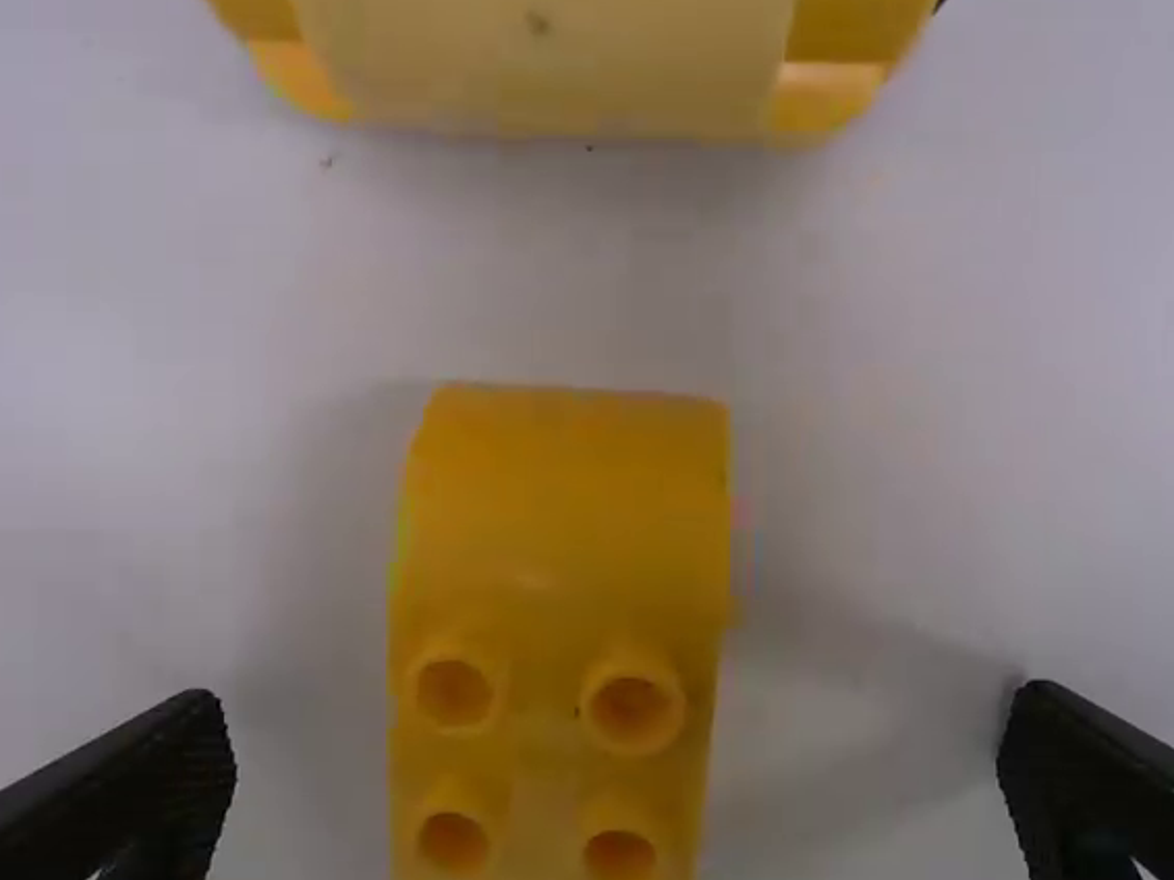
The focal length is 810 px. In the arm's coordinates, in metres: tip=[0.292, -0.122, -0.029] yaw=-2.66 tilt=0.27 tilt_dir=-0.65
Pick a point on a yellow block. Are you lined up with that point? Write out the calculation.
Yellow block: at (563, 586)
Spot straight below the gripper: (619, 731)
Gap right in the picture ≈ -0.003 m
Gap up in the picture ≈ 0.025 m
Picture right, in the arm's axes = (cos(yaw), sin(yaw)) = (cos(-2.66), sin(-2.66)) = (-0.886, -0.463)
Picture up, in the arm's axes = (-sin(yaw), cos(yaw)) = (0.463, -0.886)
Move = gap right * picture right + gap up * picture up = -0.003 * (-0.886, -0.463) + 0.025 * (0.463, -0.886) = (0.014, -0.021) m
New position = tip + move = (0.292, -0.122) + (0.014, -0.021) = (0.306, -0.143) m
Distance to move = sqrt(0.014^2 + (-0.021)^2) = 0.025 m
Lined up (within 0.02 m)? 0.025 >= 0.02, so no
